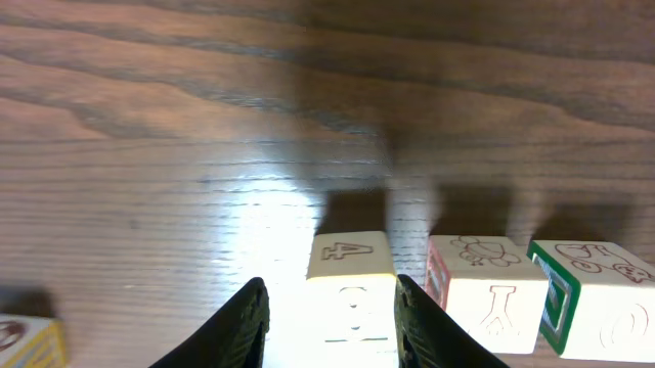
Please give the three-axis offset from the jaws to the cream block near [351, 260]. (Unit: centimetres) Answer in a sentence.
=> In the end effector's own frame, reaching the cream block near [351, 260] takes a move of 0.9 cm right, 0.0 cm up and 2.0 cm forward.
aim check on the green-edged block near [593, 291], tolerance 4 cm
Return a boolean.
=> False
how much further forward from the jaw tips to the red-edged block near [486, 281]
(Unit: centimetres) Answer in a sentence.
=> Counting only the direction the gripper points, the red-edged block near [486, 281] is ahead of the jaw tips by 0.9 cm.
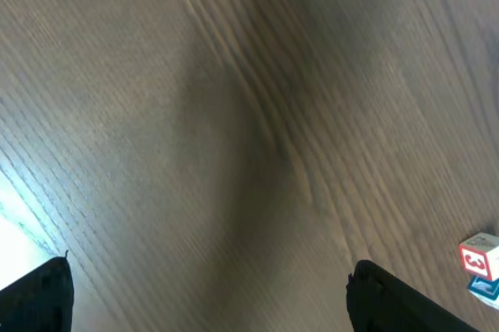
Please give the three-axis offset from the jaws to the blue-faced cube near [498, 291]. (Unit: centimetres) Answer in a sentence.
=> In the end effector's own frame, reaching the blue-faced cube near [498, 291] takes a move of 27.2 cm right, 20.8 cm down and 18.7 cm forward.
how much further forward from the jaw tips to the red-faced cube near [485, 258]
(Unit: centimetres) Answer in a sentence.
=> Counting only the direction the gripper points, the red-faced cube near [485, 258] is ahead of the jaw tips by 19.8 cm.
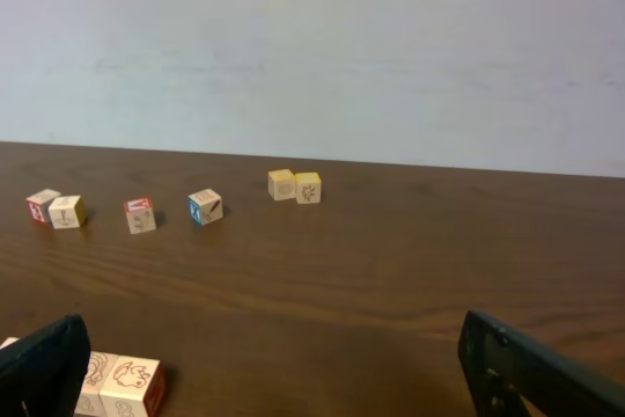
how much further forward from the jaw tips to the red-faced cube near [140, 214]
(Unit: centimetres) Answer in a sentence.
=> Counting only the direction the gripper points, the red-faced cube near [140, 214] is ahead of the jaw tips by 31.0 cm.
